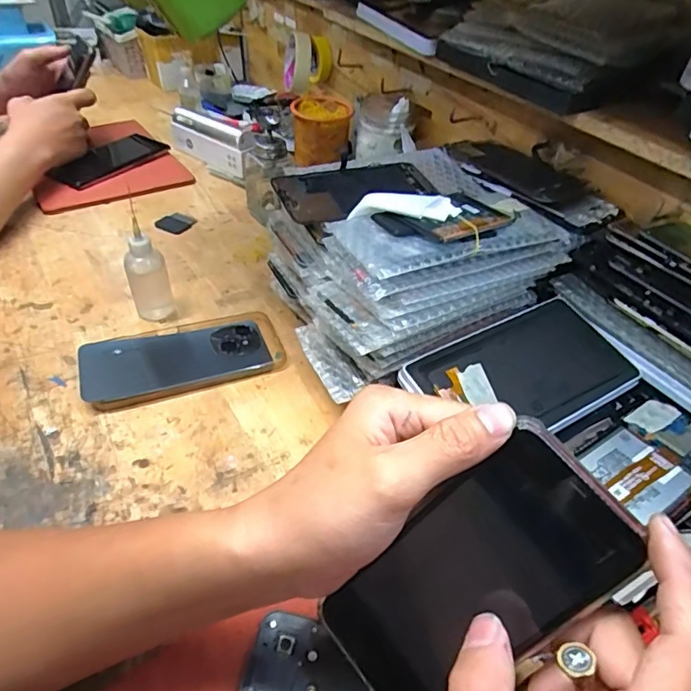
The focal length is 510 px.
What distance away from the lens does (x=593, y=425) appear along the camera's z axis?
0.396 m

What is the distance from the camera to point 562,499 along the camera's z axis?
0.714 feet

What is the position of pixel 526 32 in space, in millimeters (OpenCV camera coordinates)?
(155, -269, 440)

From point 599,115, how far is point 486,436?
34.6cm

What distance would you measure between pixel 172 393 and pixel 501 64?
0.414 metres

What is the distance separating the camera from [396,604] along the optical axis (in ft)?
0.847

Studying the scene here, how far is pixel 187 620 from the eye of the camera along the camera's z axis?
24.1 cm

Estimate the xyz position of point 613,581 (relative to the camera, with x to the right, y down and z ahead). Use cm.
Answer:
(10.9, 9.6, 20.9)

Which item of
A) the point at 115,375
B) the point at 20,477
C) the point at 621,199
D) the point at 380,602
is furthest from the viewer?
the point at 621,199

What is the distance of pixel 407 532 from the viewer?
0.250 metres

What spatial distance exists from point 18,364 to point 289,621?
32.6cm

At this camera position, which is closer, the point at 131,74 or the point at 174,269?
the point at 174,269

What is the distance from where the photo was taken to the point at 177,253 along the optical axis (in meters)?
0.601

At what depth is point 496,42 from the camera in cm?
46.1

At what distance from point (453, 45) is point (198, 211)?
0.360 metres

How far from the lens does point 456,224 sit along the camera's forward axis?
382 millimetres

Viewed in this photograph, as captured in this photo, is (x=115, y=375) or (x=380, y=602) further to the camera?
(x=115, y=375)

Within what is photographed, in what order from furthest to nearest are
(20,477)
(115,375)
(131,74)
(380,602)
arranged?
(131,74) > (115,375) > (20,477) > (380,602)

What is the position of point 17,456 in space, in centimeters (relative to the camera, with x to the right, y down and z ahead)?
(-24.9, 8.4, 38.9)

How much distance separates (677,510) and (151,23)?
105.6 cm

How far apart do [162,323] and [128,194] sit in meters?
0.275

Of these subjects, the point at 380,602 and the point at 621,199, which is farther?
the point at 621,199

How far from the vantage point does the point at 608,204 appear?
0.481 m
